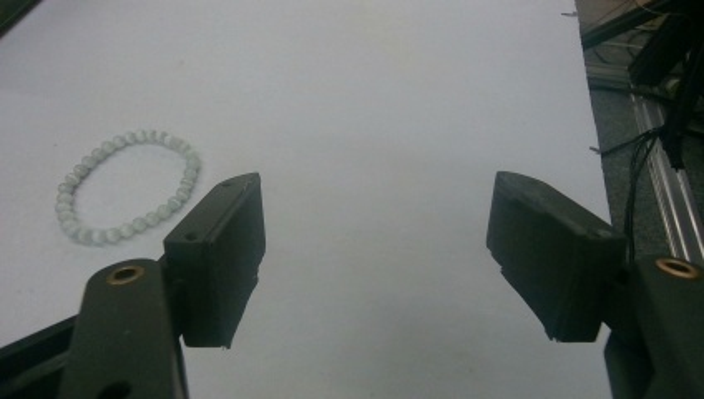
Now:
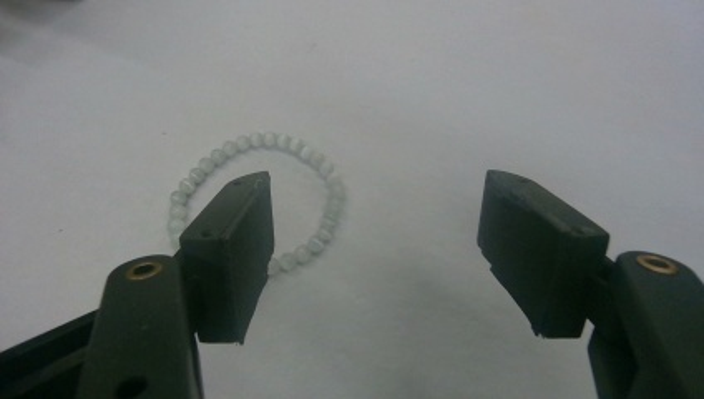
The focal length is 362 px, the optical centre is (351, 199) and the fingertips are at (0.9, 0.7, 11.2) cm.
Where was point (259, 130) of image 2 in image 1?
[131, 129]
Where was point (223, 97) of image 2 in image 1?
[103, 110]
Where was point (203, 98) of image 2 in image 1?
[87, 114]
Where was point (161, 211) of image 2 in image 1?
[50, 199]
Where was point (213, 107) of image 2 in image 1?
[95, 119]
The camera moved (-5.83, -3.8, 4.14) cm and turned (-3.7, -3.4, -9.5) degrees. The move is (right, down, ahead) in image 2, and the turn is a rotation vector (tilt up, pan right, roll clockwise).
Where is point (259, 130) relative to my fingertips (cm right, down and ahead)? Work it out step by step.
Same point in image 1: (131, 129)
Lens distortion: small
Corrected for the turn = (131, 129) rotated by (3.7, 3.4, 9.5) degrees = (172, 74)
Shift in x = 172 - 259 = -87 px
Pixels from centre = 172 - 351 = -179 px
Depth = (focal length * move right - pixels from centre * move ahead) / shift = (362 * (-5.83) - (-179) * 4.14) / (-87) = (-2110.46 - (-741.06)) / (-87) = -1369.4 / (-87) = 15.7 cm
Right of the camera = (x - centre x) * depth / focal length = (259 - 351) * 15.7 / 362 = -4.0 cm
Down from the camera = (y - centre y) * depth / focal length = (130 - 199) * 15.7 / 362 = -3.0 cm
Offset = (right, down, depth) - fingertips = (-4.0, -3.0, 15.7) - (0.9, 0.7, 11.2) = (-4.9, -3.7, 4.5) cm
Between the fingers? no
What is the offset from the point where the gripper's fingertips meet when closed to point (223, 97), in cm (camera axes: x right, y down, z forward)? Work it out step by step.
Same point in image 1: (103, 110)
Lens distortion: small
Corrected for the turn = (103, 110) rotated by (3.7, 3.4, 9.5) degrees = (148, 51)
Shift in x = 148 - 223 = -75 px
Pixels from centre = 148 - 351 = -203 px
Depth = (focal length * move right - pixels from centre * move ahead) / shift = (362 * (-5.83) - (-203) * 4.14) / (-75) = (-2110.46 - (-840.42)) / (-75) = -1270.04 / (-75) = 16.9 cm
Right of the camera = (x - centre x) * depth / focal length = (223 - 351) * 16.9 / 362 = -6.0 cm
Down from the camera = (y - centre y) * depth / focal length = (97 - 199) * 16.9 / 362 = -4.8 cm
Offset = (right, down, depth) - fingertips = (-6.0, -4.8, 16.9) - (0.9, 0.7, 11.2) = (-6.9, -5.5, 5.7) cm
Between the fingers? no
